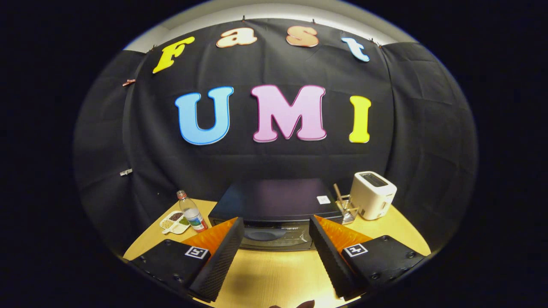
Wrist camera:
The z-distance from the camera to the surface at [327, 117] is 0.656m.
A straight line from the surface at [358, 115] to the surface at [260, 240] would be 0.805m long.
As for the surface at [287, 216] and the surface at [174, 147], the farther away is the surface at [174, 147].
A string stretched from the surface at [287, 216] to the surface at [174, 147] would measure 0.712m.
